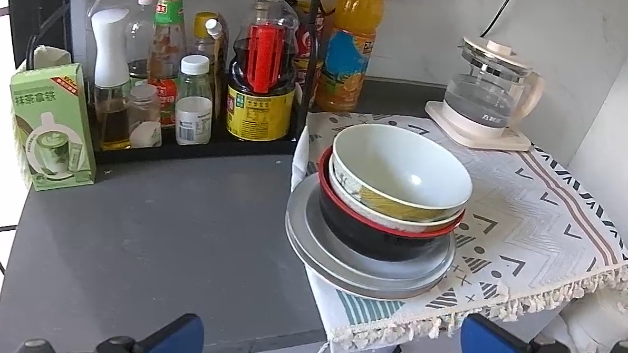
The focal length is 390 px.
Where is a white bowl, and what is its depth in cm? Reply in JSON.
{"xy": [402, 170], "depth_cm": 48.2}
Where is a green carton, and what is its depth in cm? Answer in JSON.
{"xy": [54, 129], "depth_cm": 40.4}
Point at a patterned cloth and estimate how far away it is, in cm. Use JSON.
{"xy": [538, 234], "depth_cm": 61.3}
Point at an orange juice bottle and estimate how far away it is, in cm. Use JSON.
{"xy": [353, 39], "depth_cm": 64.9}
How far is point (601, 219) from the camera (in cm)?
69.2
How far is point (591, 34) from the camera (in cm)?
90.0
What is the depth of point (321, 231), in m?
0.434
